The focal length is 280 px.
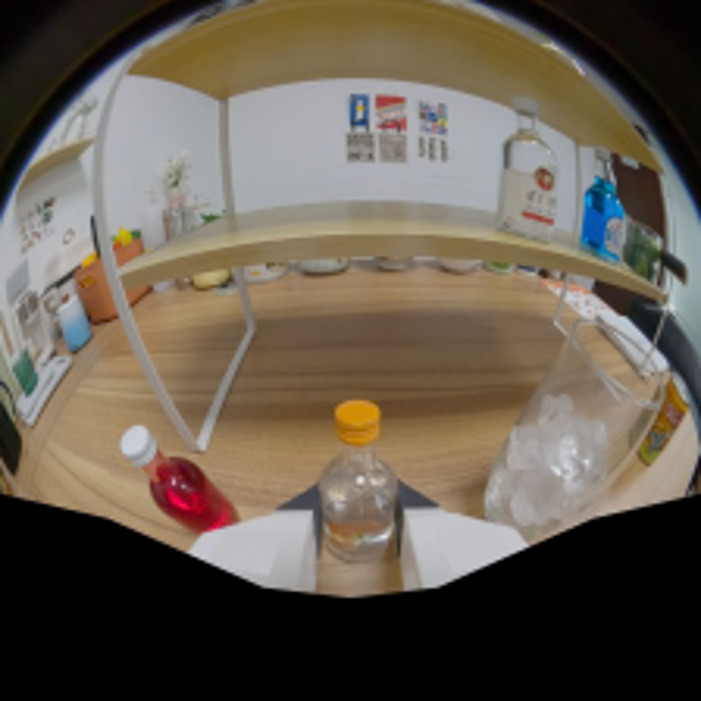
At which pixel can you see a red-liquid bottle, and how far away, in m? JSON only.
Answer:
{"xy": [179, 483], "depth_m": 0.105}

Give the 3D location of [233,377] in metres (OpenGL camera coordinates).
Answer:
(-0.126, -0.027, -0.275)

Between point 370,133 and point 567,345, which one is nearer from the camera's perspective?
point 567,345

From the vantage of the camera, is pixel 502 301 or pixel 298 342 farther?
pixel 502 301

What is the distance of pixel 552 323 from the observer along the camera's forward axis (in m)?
0.359

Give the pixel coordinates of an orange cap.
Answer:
[358, 424]

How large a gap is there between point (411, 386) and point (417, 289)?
0.253 meters

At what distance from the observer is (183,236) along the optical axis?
0.561 feet

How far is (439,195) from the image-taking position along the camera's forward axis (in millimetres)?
1632

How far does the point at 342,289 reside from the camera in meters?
0.466

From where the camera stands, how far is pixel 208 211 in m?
1.447

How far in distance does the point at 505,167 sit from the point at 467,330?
25.8 centimetres

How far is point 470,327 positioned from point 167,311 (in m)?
0.529

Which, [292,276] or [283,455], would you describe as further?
[292,276]

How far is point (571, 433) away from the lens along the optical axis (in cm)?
7.4

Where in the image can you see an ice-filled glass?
(561, 445)

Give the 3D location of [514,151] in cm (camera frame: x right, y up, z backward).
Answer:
(9.0, 11.0, -9.6)

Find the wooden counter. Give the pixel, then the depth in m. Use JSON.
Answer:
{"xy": [392, 352], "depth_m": 0.308}

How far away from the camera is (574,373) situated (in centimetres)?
7.5

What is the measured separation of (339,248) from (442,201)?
1979 millimetres

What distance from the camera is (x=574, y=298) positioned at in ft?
1.505
